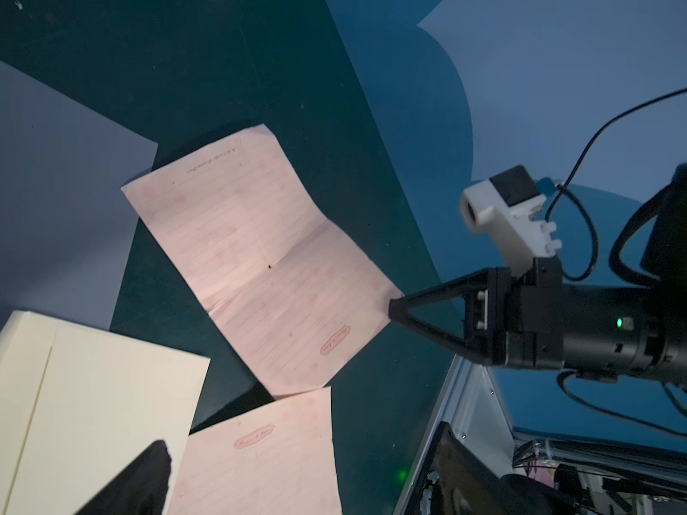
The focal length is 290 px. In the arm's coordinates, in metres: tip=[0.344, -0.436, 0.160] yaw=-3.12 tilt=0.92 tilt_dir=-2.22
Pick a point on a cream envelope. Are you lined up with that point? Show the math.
Cream envelope: at (75, 401)
Where the gripper would land if lowered vertically: (177, 389)
Gap right in the image ≈ -0.057 m
Gap up in the image ≈ -0.001 m
Image right, in the arm's axes = (cos(yaw), sin(yaw)) = (cos(-3.12), sin(-3.12)) = (-1.000, -0.022)
Image up, in the arm's axes = (-sin(yaw), cos(yaw)) = (0.022, -1.000)
Move = gap right × image right + gap up × image up = -0.057 × (-1.000, -0.022) + (-0.001) × (0.022, -1.000) = (0.057, 0.002) m
Goal = tip + move = (0.344, -0.436) + (0.057, 0.002) = (0.401, -0.434) m
Distance to move = √(0.057² + 0.002²) = 0.057 m
Lined up (within 0.02 m)? 0.057 ≥ 0.02, so no
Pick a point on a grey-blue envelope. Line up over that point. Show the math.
Grey-blue envelope: at (9, 178)
Where the gripper would land if lowered vertically: (177, 389)
Gap right in the image ≈ -0.102 m
Gap up in the image ≈ 0.115 m
Image right, in the arm's axes = (cos(yaw), sin(yaw)) = (cos(-3.12), sin(-3.12)) = (-1.000, -0.022)
Image up, in the arm's axes = (-sin(yaw), cos(yaw)) = (0.022, -1.000)
Move = gap right × image right + gap up × image up = -0.102 × (-1.000, -0.022) + 0.115 × (0.022, -1.000) = (0.105, -0.113) m
Goal = tip + move = (0.344, -0.436) + (0.105, -0.113) = (0.449, -0.549) m
Distance to move = √(0.105² + (-0.113)²) = 0.154 m
Lined up to begin with (within 0.02 m)? 0.154 ≥ 0.02, so no
